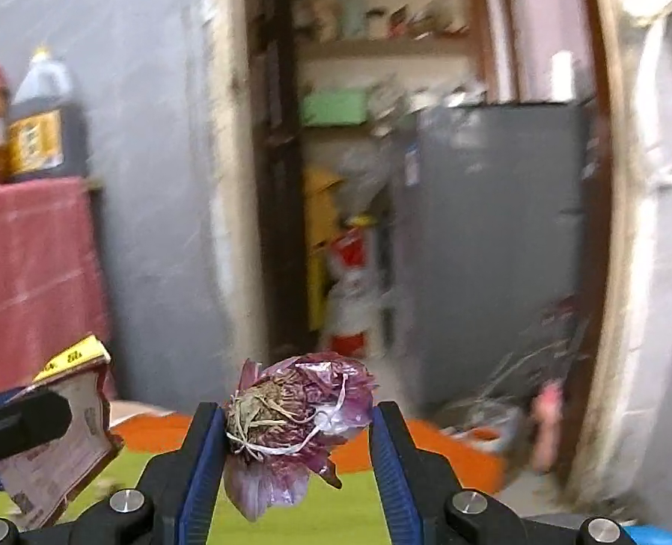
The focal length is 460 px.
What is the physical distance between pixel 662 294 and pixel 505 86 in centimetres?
132.1

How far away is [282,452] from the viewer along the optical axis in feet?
0.346

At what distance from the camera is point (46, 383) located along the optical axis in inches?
5.69

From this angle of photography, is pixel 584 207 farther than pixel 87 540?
Yes

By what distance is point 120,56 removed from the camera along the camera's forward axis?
2.191 feet

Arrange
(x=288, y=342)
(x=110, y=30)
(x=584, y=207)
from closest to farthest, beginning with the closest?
1. (x=110, y=30)
2. (x=584, y=207)
3. (x=288, y=342)

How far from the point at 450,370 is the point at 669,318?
0.591m

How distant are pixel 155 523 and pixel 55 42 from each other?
0.897 metres

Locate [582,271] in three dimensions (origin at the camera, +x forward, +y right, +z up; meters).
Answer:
(1.095, 0.655, 0.009)

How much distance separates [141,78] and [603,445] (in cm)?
112.6

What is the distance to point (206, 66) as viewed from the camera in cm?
67.7

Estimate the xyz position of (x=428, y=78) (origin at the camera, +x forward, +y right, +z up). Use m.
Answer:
(1.910, 0.426, 0.867)

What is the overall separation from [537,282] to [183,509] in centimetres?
117.1

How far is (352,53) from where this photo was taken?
6.198 ft

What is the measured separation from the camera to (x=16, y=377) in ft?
1.553

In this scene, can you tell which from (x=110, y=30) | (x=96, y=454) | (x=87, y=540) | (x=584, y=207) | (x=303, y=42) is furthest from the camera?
(x=303, y=42)

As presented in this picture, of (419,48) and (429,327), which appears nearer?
(429,327)

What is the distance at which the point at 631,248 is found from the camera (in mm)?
712

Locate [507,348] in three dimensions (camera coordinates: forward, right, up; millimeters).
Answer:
(1141, 455, -195)

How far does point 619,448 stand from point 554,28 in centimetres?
121.9

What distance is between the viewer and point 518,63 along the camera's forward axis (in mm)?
1620

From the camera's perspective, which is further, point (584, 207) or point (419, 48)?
point (419, 48)

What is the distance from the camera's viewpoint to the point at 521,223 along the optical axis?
1.079 meters
